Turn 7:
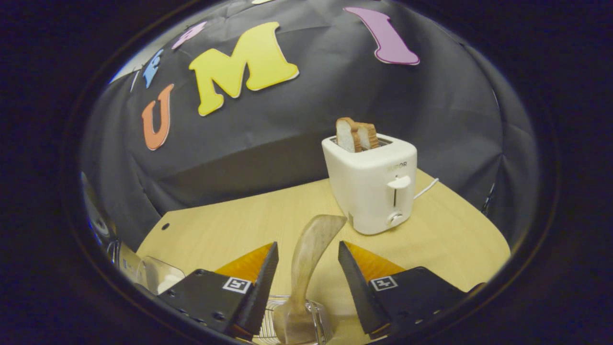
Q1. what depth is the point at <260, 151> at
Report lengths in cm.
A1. Roughly 43.4 cm from the viewpoint.

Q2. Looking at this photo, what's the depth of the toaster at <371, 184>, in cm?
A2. Maybe 20.1 cm.

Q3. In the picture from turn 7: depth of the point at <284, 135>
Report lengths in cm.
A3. It's roughly 40.1 cm from the lens.

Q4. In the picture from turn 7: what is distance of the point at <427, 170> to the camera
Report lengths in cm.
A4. Maybe 41.7 cm.

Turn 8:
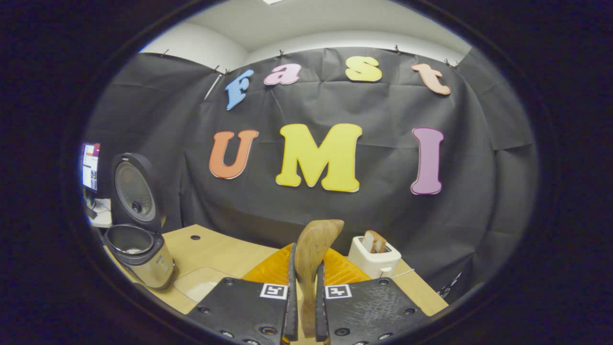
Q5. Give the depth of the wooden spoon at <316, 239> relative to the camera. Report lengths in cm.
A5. Close to 10.0 cm.

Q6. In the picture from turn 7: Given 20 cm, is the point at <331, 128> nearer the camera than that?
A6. no

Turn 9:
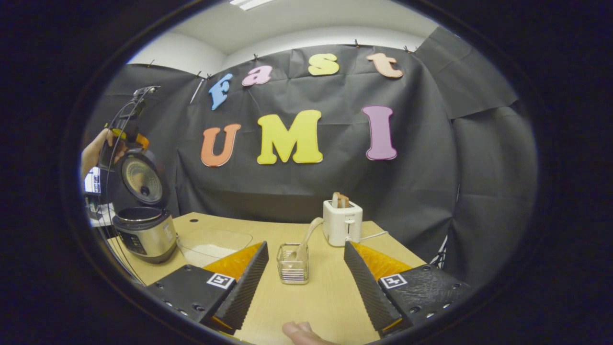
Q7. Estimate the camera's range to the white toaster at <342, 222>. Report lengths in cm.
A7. Around 50.5 cm.

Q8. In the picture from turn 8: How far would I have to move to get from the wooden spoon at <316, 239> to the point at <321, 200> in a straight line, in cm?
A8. Best guess: 51.7 cm.

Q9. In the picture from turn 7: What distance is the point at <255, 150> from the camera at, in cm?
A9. About 43.1 cm from the camera.

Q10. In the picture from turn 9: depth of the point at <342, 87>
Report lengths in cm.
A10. I'd estimate 66.6 cm.

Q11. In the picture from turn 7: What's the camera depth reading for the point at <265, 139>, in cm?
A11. The point at <265, 139> sits about 41.1 cm away.

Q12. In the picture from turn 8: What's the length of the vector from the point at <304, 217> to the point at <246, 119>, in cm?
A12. Around 65.3 cm.

